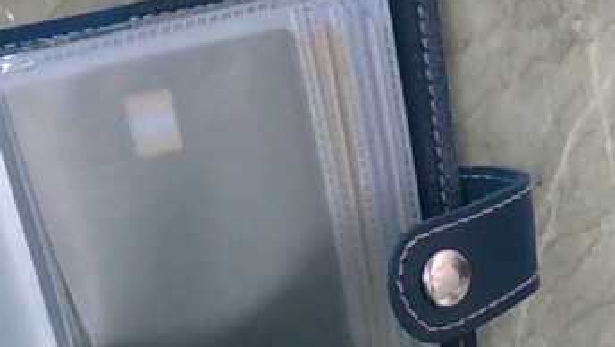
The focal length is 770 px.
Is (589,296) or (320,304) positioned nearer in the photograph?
(320,304)

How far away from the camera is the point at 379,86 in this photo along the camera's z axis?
0.144 metres

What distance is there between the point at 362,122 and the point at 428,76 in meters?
0.019

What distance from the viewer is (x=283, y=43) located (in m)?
0.138

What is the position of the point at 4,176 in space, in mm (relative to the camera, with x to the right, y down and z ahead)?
(-56, 1, 142)

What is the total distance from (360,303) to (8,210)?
68 millimetres

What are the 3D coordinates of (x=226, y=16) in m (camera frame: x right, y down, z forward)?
(-0.014, -0.026, 0.137)

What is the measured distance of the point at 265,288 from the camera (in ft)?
0.472

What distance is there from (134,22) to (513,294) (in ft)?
0.280

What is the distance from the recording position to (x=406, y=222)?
0.146 meters

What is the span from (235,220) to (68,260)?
0.032 metres

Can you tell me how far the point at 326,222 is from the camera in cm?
14.3

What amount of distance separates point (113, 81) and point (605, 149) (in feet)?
0.326

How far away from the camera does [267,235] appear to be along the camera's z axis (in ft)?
0.467

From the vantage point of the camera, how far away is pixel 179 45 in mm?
137

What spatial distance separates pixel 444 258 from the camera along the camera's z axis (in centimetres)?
12.9

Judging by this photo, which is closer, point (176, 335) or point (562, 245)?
point (176, 335)

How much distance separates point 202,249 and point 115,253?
0.054ft

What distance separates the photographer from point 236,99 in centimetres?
13.9

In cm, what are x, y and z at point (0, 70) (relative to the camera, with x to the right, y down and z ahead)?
(-5.5, -1.8, 13.9)
